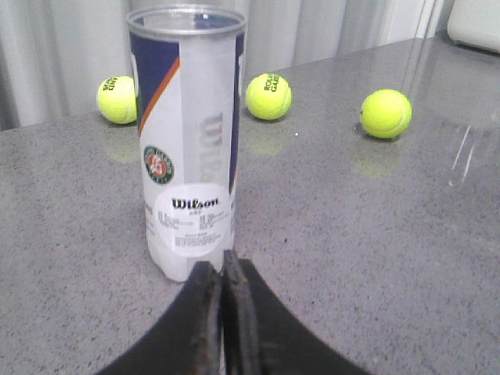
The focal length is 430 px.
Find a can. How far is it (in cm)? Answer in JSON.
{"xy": [186, 45], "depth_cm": 24.2}
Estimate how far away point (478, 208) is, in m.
0.461
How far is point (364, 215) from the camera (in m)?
0.444
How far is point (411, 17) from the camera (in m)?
1.027
